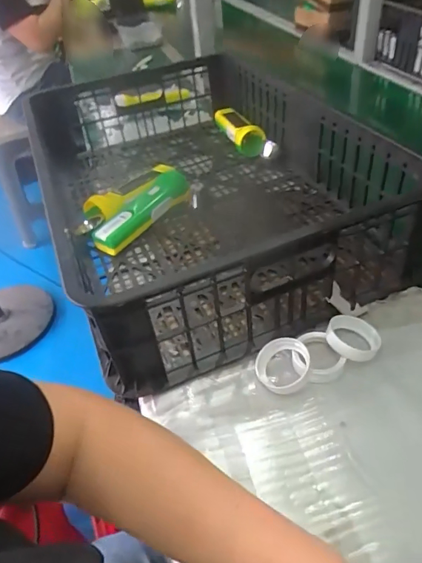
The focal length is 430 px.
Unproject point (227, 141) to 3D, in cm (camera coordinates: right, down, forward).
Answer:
(3.0, -26.3, 80.8)

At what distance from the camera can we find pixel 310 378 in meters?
0.41

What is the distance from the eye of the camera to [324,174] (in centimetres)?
65.7

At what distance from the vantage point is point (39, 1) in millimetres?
1949

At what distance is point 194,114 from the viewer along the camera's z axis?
2.989ft

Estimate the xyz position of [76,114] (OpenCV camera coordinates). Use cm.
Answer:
(-25.3, -31.4, 81.5)

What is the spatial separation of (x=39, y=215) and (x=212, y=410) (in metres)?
1.73

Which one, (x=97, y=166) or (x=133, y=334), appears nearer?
(x=133, y=334)

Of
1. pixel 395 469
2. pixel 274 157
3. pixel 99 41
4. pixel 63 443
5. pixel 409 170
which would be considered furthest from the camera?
pixel 99 41

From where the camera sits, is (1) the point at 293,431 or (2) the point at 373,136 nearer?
(1) the point at 293,431

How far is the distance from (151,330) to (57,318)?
1.40 meters

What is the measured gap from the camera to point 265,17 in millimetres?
1612

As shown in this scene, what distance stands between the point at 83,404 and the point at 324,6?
139.2 centimetres

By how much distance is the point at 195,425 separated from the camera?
394 mm

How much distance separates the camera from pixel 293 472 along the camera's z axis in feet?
1.17

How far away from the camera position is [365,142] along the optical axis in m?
0.54

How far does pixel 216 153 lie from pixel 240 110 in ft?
0.31

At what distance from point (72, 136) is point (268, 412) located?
0.69 meters

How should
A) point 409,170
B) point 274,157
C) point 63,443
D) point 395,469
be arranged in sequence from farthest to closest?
point 274,157, point 409,170, point 395,469, point 63,443

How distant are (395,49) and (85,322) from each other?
1352 millimetres

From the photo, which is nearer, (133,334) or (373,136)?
(133,334)

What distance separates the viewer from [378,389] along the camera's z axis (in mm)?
406

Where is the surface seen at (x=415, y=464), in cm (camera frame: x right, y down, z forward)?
(16.8, 15.0, 35.2)
